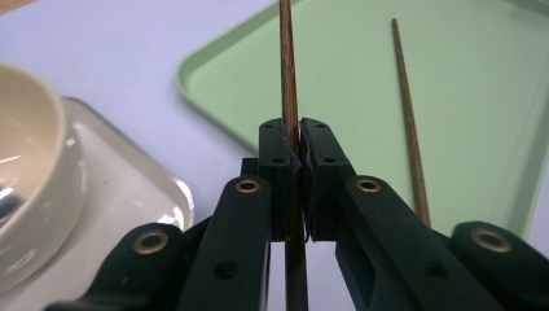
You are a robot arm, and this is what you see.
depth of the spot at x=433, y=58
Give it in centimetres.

approx. 28.1 centimetres

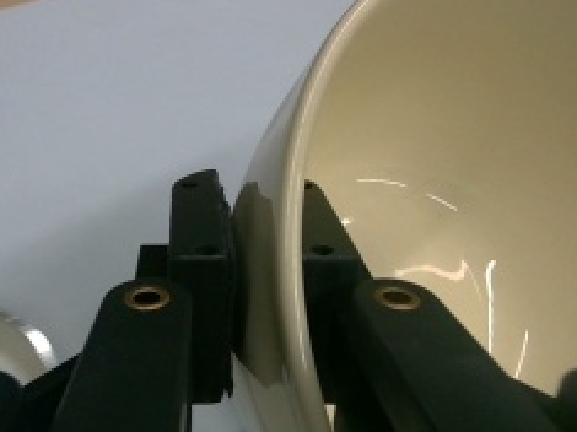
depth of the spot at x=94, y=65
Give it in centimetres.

approx. 26.9 centimetres

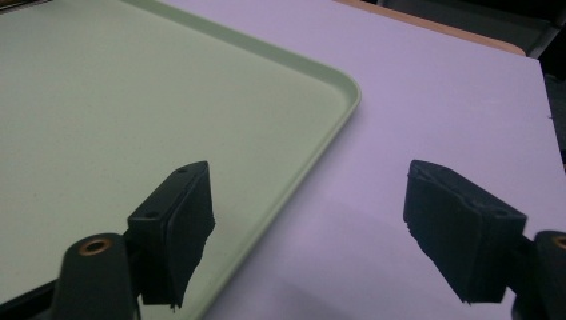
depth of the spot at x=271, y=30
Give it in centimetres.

approx. 31.0 centimetres

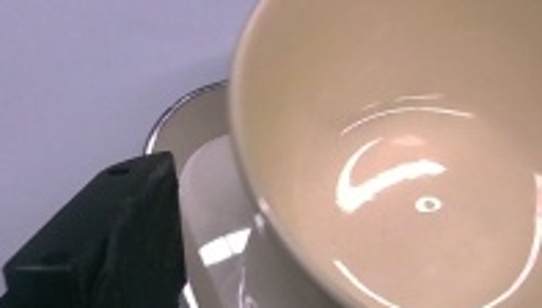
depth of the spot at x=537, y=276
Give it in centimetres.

approx. 17.5 centimetres

